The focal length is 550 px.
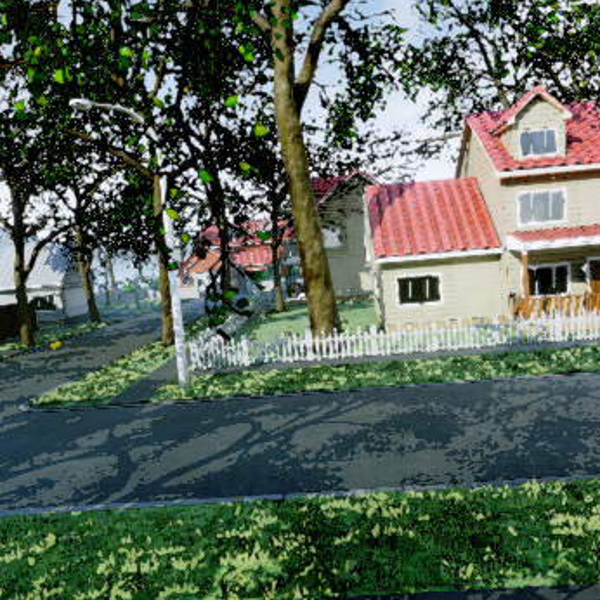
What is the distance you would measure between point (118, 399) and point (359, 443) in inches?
345

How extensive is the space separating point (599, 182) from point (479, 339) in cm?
816

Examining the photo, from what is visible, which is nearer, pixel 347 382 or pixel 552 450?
pixel 552 450

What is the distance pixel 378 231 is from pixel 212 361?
9109mm

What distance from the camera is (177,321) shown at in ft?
56.5

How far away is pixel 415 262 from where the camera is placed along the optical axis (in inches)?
934

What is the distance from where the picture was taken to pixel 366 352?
1980cm

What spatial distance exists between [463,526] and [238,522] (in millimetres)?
3202

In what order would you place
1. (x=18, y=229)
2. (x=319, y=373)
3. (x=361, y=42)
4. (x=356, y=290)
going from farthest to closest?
(x=356, y=290), (x=18, y=229), (x=361, y=42), (x=319, y=373)

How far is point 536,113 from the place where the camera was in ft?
72.3

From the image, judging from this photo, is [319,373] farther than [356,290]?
No

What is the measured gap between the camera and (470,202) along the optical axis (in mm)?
24907

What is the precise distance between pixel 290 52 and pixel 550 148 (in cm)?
1098

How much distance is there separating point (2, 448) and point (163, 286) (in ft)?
48.0

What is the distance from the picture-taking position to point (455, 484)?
9.01m

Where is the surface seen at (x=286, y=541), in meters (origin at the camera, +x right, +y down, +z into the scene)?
(-0.16, 3.14, 7.21)

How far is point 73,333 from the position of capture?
3678 centimetres

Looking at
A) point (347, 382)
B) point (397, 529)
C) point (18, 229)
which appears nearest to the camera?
point (397, 529)

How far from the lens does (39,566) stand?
7360mm

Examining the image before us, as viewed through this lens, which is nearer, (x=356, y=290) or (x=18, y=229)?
(x=18, y=229)

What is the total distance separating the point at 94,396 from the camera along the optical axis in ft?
57.1

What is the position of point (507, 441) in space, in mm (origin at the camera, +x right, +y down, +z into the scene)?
(4000, 2723, 10647)

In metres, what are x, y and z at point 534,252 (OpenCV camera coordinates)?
(9.59, -1.94, 22.51)
